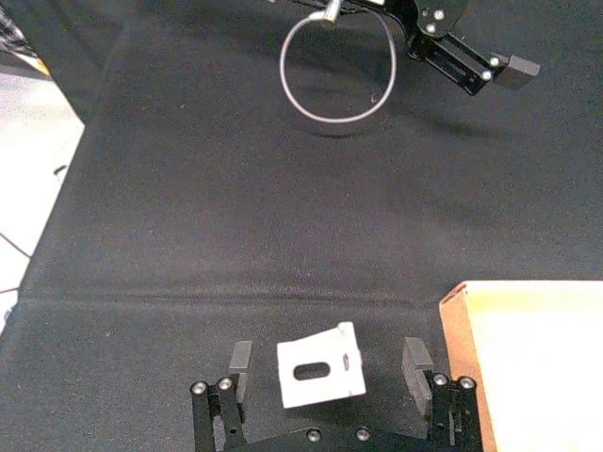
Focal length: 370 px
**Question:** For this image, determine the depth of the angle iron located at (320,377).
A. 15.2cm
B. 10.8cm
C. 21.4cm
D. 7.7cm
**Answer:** C. 21.4cm

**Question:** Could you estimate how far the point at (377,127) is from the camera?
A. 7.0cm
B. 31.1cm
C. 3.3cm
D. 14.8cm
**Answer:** B. 31.1cm

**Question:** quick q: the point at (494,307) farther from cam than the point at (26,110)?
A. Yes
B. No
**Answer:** B. No

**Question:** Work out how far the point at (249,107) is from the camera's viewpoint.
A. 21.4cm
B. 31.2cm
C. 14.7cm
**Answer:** B. 31.2cm

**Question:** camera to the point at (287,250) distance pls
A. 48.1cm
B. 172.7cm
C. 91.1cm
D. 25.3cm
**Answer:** D. 25.3cm

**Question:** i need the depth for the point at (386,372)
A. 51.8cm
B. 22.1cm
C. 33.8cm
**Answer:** B. 22.1cm

